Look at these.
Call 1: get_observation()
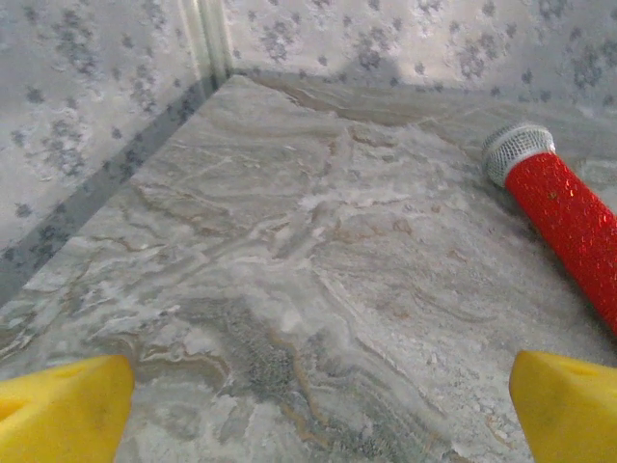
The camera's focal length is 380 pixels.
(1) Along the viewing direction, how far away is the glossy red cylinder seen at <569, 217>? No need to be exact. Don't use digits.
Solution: Two hundred thirty millimetres
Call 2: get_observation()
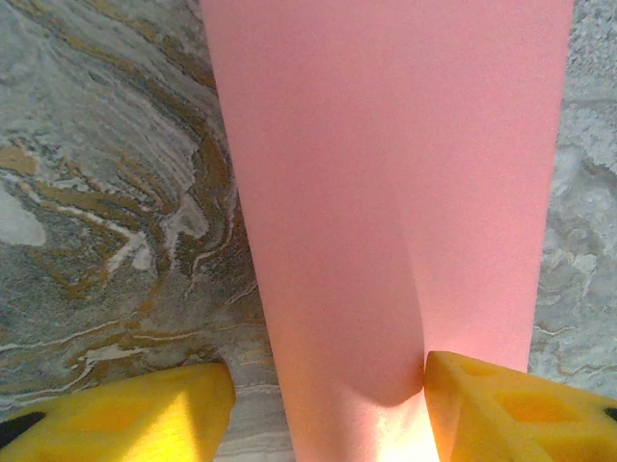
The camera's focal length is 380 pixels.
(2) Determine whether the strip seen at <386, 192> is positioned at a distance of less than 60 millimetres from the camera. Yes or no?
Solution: No
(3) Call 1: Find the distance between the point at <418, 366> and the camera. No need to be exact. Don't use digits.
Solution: Two hundred three millimetres
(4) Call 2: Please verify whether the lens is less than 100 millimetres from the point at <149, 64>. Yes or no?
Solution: Yes
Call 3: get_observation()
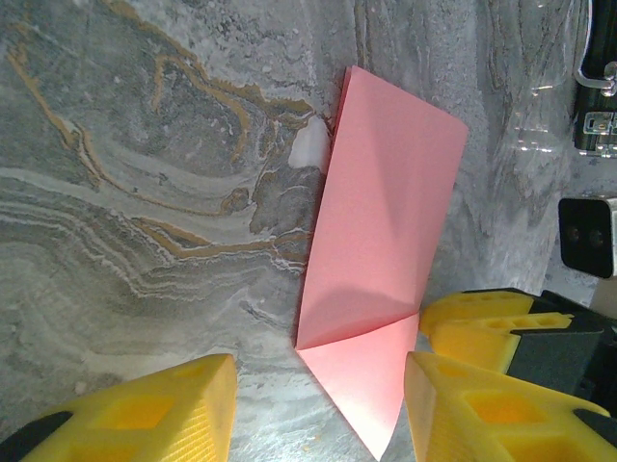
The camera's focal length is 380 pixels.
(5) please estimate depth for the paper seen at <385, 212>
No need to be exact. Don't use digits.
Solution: One hundred sixty-two millimetres
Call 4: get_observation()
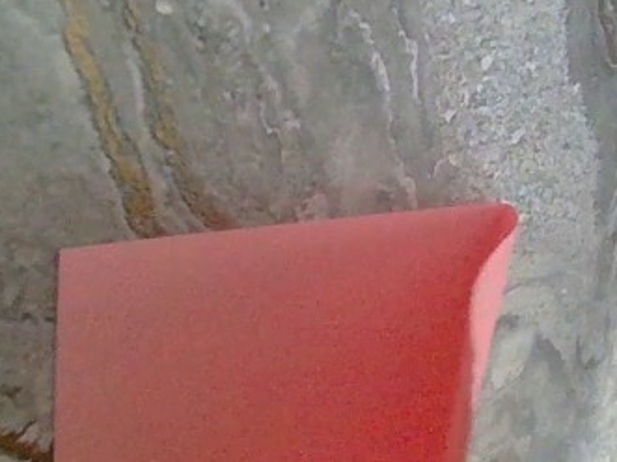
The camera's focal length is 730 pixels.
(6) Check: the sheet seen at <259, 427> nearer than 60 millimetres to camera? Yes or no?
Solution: No
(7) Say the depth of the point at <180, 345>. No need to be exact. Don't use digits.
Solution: Eighty-three millimetres
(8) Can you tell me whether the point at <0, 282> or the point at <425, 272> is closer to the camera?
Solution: The point at <0, 282>
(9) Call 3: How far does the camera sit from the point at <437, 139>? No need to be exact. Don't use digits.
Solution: One hundred eighty-five millimetres
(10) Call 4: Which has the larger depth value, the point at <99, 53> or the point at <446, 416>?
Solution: The point at <446, 416>
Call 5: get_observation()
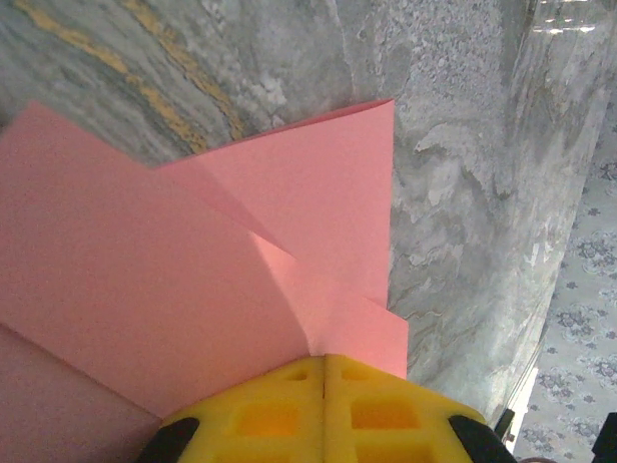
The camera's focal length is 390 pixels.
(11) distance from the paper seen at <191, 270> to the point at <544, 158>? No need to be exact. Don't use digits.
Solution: Two hundred sixty millimetres
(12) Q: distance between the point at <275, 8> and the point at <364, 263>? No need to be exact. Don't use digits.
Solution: Sixty-one millimetres
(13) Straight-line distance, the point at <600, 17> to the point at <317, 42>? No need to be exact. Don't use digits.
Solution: Three hundred eight millimetres
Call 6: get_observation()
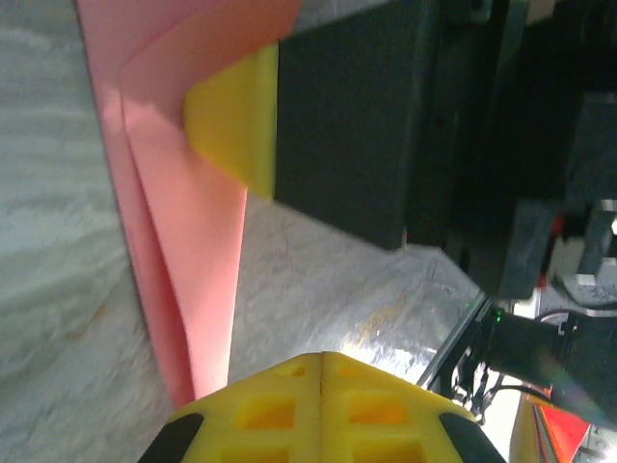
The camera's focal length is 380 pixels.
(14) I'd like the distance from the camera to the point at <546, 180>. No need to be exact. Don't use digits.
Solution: Seventy-two millimetres
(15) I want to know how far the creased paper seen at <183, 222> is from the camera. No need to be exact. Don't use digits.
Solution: One hundred nineteen millimetres
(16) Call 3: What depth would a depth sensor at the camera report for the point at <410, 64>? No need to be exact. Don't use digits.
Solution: One hundred fifty-five millimetres
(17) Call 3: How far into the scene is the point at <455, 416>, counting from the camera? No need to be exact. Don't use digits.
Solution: Sixty-one millimetres
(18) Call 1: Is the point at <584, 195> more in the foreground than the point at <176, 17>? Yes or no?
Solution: Yes
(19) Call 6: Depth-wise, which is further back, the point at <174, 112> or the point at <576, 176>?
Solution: The point at <174, 112>
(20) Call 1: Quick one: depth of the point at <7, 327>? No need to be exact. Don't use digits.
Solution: Two hundred twenty-eight millimetres
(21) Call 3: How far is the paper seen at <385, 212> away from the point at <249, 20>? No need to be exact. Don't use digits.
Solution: Ninety-four millimetres
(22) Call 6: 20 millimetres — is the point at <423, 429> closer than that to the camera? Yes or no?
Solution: No
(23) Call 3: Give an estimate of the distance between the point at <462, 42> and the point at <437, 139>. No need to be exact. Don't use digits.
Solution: Fifty millimetres
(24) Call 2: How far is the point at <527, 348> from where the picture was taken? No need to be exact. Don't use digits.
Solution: One hundred thirty millimetres
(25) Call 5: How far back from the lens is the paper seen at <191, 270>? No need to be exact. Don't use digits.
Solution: Sixty millimetres
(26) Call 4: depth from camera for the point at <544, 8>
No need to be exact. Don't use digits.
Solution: One hundred thirty-nine millimetres
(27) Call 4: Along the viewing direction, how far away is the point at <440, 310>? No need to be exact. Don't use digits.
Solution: One hundred twenty-four millimetres
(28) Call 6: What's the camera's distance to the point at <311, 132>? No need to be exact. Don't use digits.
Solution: Eighty-seven millimetres
